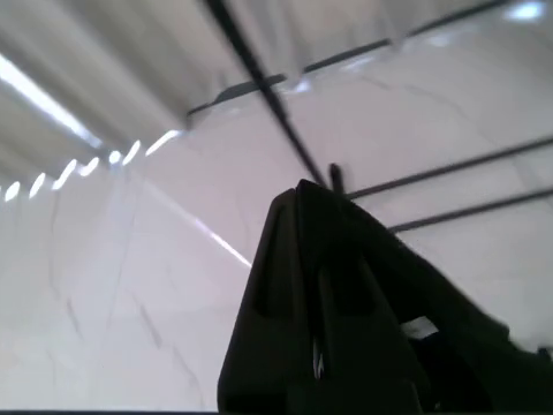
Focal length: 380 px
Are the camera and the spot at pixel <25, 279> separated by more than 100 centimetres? yes
